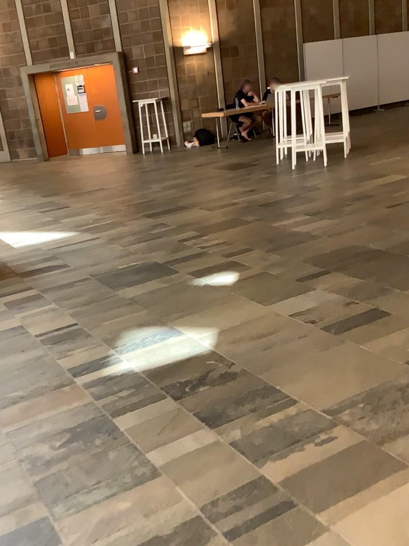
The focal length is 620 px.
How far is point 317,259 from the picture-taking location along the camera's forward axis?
480cm

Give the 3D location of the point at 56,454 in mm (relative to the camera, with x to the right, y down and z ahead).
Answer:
(-632, 773, 2615)

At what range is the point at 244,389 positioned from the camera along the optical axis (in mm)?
2991

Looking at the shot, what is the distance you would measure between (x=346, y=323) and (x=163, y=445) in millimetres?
1495

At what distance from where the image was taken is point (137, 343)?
12.0ft

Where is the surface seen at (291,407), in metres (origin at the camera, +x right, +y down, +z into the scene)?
(0.39, 0.60, 2.80)

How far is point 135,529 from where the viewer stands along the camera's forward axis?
6.98 feet

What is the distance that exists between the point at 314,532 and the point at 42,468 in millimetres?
1136

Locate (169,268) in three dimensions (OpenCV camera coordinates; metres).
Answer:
(-0.28, -0.04, 4.98)

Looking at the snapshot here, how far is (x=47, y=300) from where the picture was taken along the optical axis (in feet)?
15.1

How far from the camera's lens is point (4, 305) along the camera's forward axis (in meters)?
4.58

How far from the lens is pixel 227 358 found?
3367mm

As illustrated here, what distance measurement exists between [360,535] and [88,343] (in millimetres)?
2133

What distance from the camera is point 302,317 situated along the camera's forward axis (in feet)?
12.4

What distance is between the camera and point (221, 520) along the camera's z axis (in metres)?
2.13
